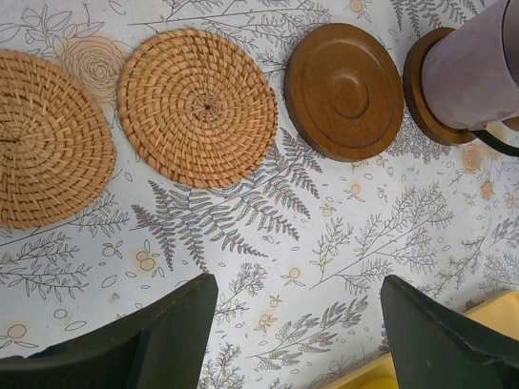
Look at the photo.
* **the brown coaster at pixel x=343, y=91 left/right from fingers (centimeters):** 3.4 right
* **jaw tips to the brown coaster at pixel x=343, y=91 forward along the gripper's axis (centimeters):** 20.0
